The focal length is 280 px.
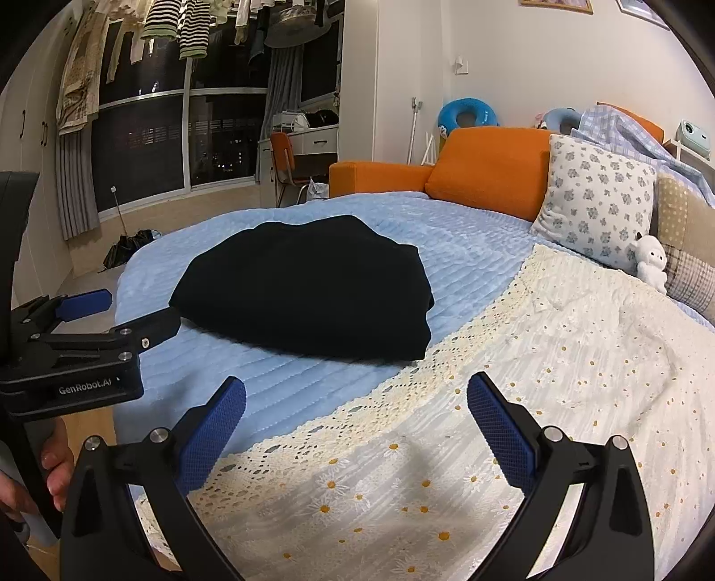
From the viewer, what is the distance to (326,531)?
106mm

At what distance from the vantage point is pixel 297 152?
5.816 feet

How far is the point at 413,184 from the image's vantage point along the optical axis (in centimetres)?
107.7

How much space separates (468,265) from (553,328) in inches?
7.68

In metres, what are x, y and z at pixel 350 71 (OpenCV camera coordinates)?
(-0.038, -1.212, 1.110)

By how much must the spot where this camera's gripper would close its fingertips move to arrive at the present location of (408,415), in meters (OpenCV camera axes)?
(0.036, 0.049, 0.054)

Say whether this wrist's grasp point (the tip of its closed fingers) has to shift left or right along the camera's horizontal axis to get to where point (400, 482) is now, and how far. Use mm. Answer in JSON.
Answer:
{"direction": "right", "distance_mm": 25}

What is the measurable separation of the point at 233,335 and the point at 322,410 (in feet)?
0.406

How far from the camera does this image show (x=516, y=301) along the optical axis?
33.4cm

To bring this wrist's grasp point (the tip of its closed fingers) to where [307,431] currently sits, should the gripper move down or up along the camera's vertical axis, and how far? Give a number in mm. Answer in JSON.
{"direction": "down", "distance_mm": 54}

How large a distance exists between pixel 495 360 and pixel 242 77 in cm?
285.0

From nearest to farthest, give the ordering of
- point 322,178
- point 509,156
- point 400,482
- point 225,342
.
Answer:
point 400,482
point 225,342
point 509,156
point 322,178

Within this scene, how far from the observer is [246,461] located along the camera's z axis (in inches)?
5.58

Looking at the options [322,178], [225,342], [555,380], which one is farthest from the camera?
[322,178]

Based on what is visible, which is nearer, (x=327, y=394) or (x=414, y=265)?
(x=327, y=394)

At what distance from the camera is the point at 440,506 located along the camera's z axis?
11.8cm

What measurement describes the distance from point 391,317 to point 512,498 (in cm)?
16.2

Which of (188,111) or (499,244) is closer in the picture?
(499,244)

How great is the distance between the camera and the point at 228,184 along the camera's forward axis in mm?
2262

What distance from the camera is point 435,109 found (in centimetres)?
124.1

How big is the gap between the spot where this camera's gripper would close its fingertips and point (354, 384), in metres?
0.090

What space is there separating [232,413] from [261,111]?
2873mm

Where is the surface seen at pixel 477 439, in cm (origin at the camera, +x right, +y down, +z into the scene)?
(8.2, 9.8, 15.8)

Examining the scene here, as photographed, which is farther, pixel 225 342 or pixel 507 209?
pixel 507 209

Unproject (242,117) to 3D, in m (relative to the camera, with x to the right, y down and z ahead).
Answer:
(-1.083, -1.700, 2.024)

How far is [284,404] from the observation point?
0.624ft

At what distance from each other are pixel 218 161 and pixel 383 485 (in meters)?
2.740
